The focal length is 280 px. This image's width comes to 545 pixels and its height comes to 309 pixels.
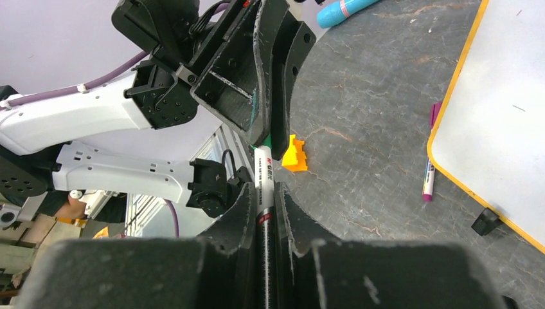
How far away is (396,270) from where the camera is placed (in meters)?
0.032

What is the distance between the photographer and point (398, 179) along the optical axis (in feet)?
1.270

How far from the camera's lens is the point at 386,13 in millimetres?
535

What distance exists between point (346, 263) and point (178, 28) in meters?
0.275

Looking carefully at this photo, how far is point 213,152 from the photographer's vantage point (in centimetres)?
77.7

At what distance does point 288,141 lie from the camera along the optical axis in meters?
0.173

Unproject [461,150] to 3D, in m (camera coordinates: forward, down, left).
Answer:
(0.303, -0.006, -0.209)

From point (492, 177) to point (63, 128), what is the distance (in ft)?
1.561

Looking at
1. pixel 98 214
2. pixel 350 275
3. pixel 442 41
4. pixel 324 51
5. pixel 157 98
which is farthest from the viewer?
pixel 98 214

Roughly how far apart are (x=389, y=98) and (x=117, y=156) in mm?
443

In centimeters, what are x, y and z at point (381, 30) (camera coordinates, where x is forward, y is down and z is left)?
(52.7, -23.9, -21.1)

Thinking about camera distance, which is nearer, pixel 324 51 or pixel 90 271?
pixel 90 271

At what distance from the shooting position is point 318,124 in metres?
0.542

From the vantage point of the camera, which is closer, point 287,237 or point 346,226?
point 287,237

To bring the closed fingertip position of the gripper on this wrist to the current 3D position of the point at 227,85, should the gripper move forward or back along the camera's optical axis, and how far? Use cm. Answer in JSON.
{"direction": "forward", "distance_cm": 5.4}

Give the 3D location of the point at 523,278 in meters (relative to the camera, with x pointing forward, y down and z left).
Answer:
(0.265, 0.118, -0.243)

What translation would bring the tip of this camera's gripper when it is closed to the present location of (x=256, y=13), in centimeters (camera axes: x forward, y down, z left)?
(5.6, -12.3, 1.0)

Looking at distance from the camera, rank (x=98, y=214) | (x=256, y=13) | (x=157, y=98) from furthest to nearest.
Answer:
(x=98, y=214) > (x=157, y=98) > (x=256, y=13)

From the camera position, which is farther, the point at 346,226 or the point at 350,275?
the point at 346,226

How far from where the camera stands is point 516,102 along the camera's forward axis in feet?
0.790

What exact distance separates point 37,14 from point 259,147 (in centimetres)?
62.2

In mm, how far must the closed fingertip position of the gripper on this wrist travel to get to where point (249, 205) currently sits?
44

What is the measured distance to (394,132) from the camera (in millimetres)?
420

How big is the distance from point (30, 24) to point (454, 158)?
0.747 metres

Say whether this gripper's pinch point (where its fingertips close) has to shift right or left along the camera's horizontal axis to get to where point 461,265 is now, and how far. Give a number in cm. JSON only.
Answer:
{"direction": "right", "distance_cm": 2.4}

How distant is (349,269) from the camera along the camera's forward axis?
32 mm

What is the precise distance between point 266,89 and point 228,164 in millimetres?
525
